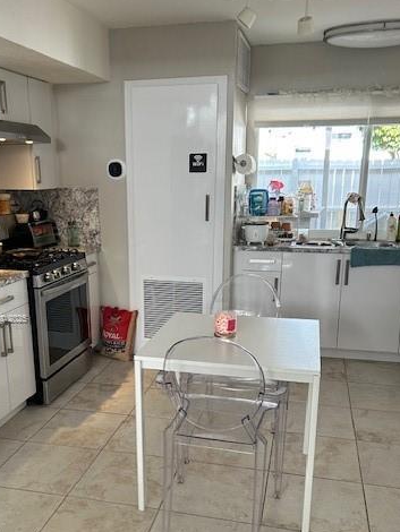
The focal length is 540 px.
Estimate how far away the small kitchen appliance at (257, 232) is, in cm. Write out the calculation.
Edge pixels: (242, 227), (270, 227)
Real span ≈ 22.3 cm
Apparent span = 270 - 242 = 28 px
Depth = focal length · real span / apparent span = 540 · 22.3 / 28 = 430.1 cm
